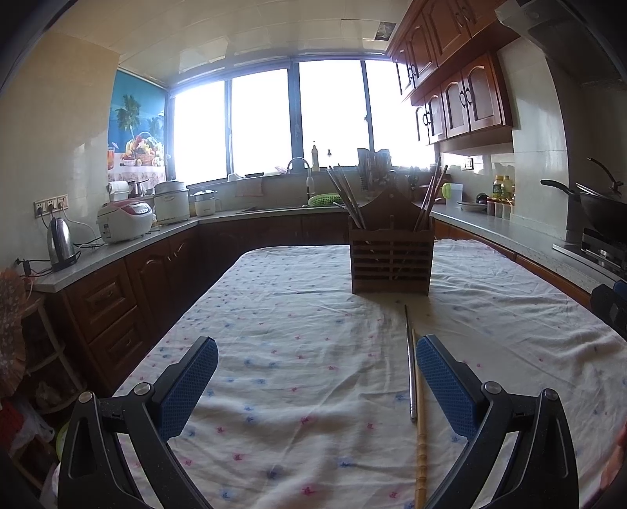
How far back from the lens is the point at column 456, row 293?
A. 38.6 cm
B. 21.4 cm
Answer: A
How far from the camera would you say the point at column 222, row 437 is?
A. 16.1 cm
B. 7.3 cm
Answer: A
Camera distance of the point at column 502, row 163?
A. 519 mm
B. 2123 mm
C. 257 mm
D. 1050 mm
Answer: D
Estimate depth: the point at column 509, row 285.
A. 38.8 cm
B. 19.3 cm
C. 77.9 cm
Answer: A
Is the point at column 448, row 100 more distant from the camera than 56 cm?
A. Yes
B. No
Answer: A
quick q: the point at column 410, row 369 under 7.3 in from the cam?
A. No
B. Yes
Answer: A
